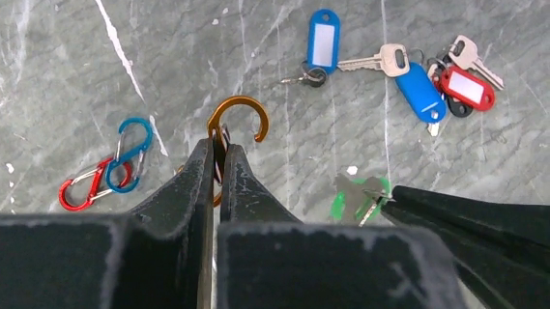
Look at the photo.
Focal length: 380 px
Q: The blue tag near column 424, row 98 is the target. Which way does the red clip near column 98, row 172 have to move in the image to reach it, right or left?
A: right
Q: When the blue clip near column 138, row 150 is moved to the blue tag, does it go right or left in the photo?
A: right
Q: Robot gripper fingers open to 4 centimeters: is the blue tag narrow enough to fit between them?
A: yes
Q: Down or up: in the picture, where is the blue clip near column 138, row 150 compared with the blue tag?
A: down
